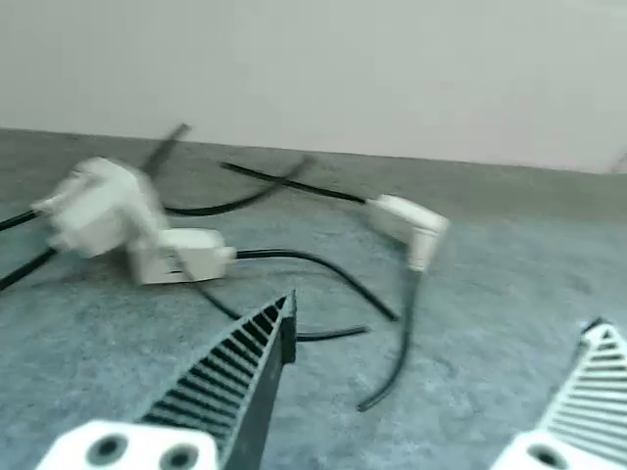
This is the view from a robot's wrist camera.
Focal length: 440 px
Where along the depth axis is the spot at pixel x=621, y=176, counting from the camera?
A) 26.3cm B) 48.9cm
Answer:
B) 48.9cm
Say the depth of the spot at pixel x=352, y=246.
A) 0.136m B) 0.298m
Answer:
B) 0.298m
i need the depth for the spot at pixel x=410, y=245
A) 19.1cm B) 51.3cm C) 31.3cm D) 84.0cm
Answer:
C) 31.3cm
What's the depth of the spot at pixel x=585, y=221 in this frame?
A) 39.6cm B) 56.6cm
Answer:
A) 39.6cm
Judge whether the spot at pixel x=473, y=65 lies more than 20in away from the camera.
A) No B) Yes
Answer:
A) No
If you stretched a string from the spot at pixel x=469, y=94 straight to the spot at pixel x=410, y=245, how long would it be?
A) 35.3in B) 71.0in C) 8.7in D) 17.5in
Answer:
C) 8.7in
